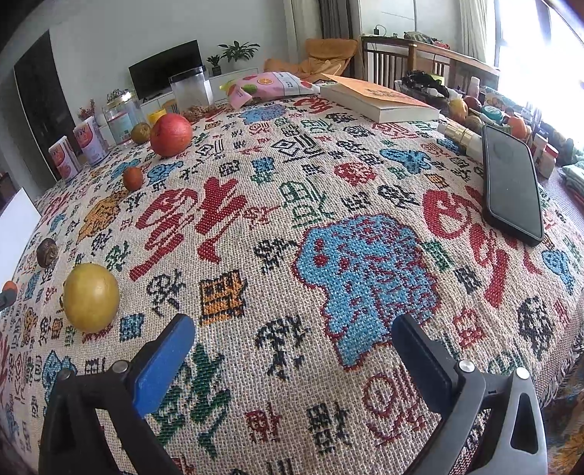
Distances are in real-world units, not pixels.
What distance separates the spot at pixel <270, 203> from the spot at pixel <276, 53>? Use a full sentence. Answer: The vector from the spot at pixel <270, 203> to the spot at pixel <276, 53> has a length of 2954 millimetres.
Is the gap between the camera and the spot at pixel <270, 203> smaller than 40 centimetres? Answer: yes
